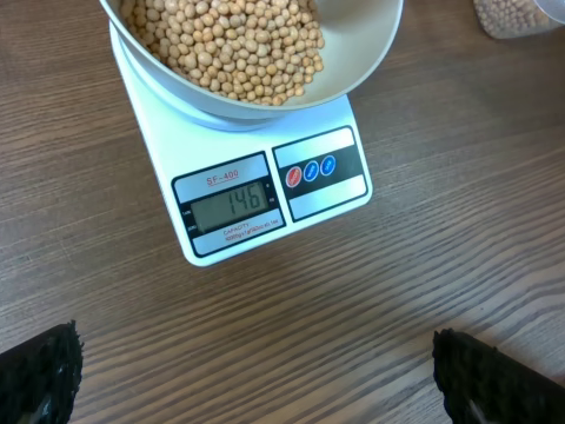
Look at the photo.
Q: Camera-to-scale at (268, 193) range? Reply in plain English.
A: 266 millimeters.
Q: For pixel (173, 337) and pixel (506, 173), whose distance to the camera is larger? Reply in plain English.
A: Probably pixel (506, 173).
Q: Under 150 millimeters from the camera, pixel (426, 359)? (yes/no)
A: no
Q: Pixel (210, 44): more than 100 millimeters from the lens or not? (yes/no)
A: yes
